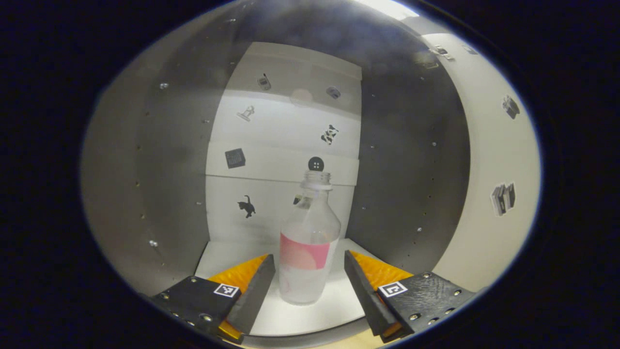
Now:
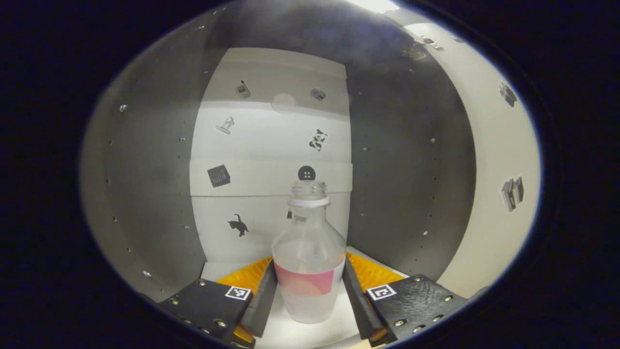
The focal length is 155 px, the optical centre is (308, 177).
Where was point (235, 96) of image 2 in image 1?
[257, 87]
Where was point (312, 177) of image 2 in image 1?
[320, 168]
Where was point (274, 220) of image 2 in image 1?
[280, 205]
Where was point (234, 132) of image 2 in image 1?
[253, 120]
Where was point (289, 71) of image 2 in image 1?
[309, 68]
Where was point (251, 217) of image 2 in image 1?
[260, 200]
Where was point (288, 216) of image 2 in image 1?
[295, 202]
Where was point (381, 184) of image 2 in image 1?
[383, 180]
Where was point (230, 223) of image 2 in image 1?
[240, 203]
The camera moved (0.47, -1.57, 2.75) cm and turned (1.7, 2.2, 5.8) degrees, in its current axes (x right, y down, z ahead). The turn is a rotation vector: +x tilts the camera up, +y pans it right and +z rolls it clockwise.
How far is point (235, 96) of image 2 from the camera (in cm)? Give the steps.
In image 1: (257, 87)
Lens distortion: too large to triangulate
Estimated depth ≈ 27.1 cm
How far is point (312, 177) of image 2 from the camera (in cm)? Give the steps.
In image 1: (320, 168)
Lens distortion: small
With the camera's turn undone = (320, 168) rotated by (-1.7, -2.2, -5.8) degrees = (313, 172)
Shift in y = 172 - 177 = -5 px, too small to triangulate
Estimated depth ≈ 34.1 cm
